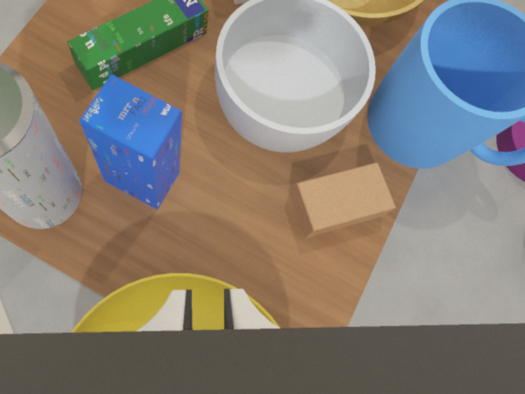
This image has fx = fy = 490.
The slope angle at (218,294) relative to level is 69 degrees.
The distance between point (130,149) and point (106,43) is 13.0 centimetres.
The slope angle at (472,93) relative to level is 86 degrees.
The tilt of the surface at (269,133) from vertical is 2 degrees.
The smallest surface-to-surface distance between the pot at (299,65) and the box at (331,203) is 2.5 centimetres.
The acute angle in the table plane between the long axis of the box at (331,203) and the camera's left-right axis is 18 degrees.
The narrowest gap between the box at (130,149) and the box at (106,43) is 5.2 centimetres.
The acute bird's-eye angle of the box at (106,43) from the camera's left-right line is 35 degrees.
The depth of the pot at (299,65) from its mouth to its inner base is 4.1 centimetres.
